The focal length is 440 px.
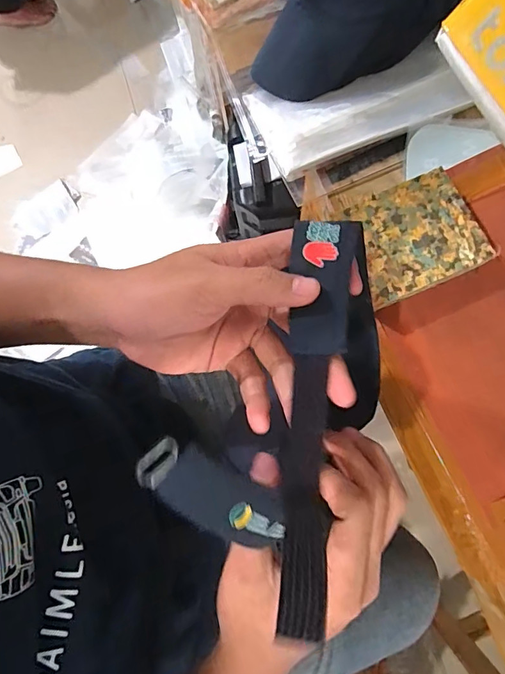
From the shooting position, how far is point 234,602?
27.1 centimetres

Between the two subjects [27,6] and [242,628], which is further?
[27,6]

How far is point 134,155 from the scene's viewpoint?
4.660 ft

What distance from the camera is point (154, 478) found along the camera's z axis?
0.232m

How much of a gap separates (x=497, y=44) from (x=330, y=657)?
0.595 meters

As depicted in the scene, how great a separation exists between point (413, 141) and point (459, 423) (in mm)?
399

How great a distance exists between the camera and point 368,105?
59.1 centimetres

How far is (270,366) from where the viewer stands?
11.19 inches

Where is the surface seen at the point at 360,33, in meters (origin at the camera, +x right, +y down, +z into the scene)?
(0.140, -0.395, 0.530)

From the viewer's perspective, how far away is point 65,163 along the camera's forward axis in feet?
5.020

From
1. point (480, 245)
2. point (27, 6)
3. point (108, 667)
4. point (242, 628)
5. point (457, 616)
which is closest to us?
point (242, 628)

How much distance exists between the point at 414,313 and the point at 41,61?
5.592 feet

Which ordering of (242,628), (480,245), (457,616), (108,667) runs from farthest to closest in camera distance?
(457,616)
(480,245)
(108,667)
(242,628)

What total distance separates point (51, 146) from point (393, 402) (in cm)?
156.1

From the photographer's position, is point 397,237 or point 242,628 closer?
point 242,628

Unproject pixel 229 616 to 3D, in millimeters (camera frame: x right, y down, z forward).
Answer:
(-12, 160, 275)

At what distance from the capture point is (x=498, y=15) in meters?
0.191

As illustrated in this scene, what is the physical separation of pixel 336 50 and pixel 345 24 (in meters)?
0.033

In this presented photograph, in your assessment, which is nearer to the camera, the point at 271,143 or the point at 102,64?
the point at 271,143

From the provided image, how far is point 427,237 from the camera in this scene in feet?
1.405

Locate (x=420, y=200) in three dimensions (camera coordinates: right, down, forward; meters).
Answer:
(0.174, -0.142, 0.433)

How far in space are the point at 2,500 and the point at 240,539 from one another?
0.452ft

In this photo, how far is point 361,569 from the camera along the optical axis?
257mm
